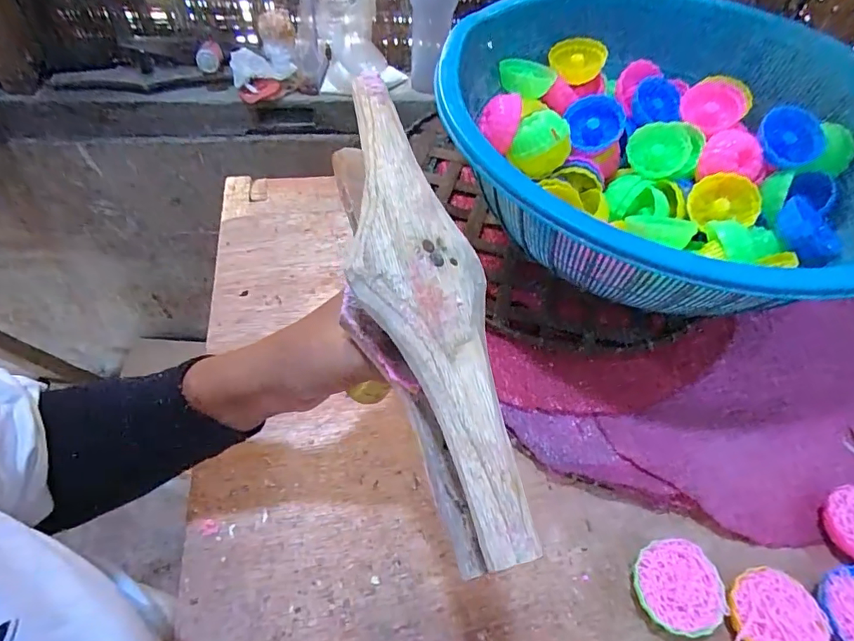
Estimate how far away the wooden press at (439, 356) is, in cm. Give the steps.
Edge pixels: (363, 73), (471, 580)
Physical span ≈ 26.8 cm
Span in the image = √((471 - 363)² + (580 - 73)²) = 518 px
Focal length ≈ 500 px
Depth = focal length × physical span / span in the image = 500 × 26.8 / 518 = 25.9 cm
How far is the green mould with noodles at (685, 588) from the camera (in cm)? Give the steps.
Edge pixels: (680, 538), (680, 636)
Physical span ≈ 7.2 cm
Span in the image = 636 - 538 = 98 px
Depth = focal length × physical span / span in the image = 500 × 7.2 / 98 = 36.7 cm
